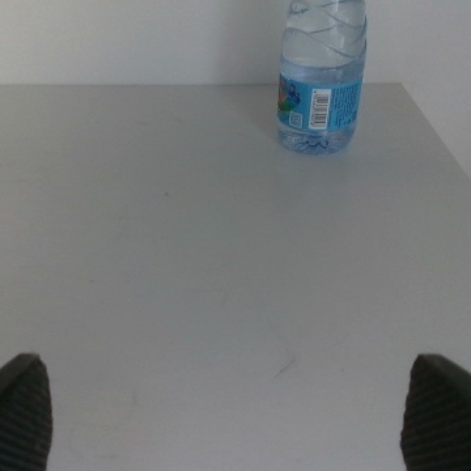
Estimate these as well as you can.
gripper has to go left to reach the bottle at x=325, y=39? Nope.
70 cm forward along the gripper axis — would that still leave it short of the bottle at x=325, y=39? Nope.
